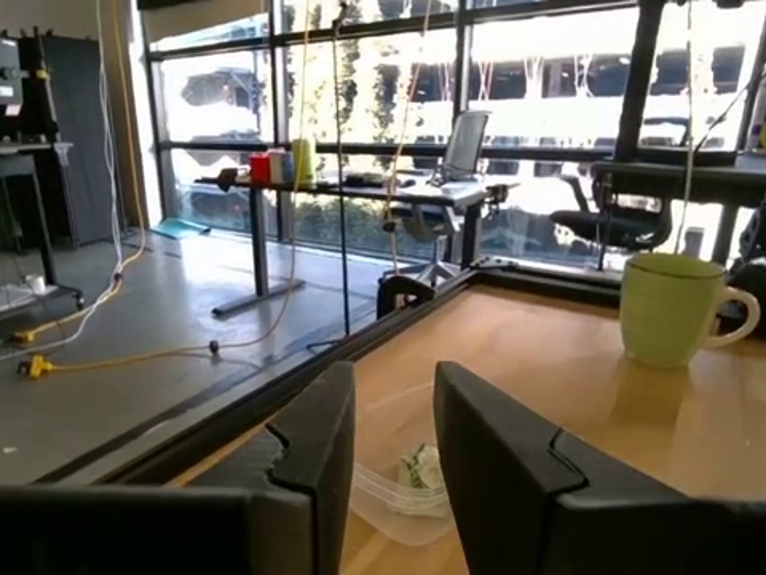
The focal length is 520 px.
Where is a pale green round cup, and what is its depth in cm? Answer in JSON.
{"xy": [674, 294], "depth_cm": 49.8}
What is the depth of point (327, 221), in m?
3.709
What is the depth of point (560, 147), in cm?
297.3
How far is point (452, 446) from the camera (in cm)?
9.0
